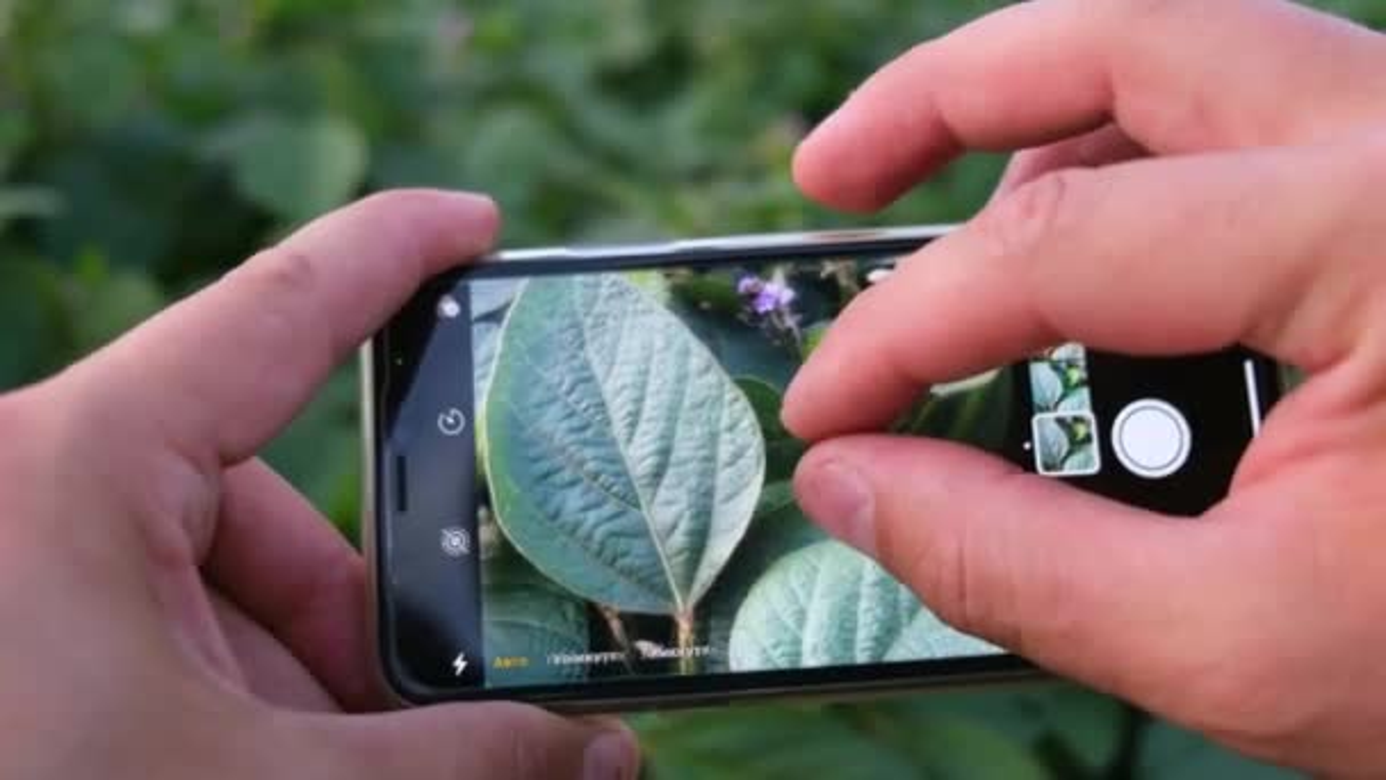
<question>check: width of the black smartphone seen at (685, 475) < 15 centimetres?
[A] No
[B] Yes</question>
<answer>[B]</answer>
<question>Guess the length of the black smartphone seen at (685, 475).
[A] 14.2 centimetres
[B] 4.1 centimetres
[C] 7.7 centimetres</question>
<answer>[A]</answer>
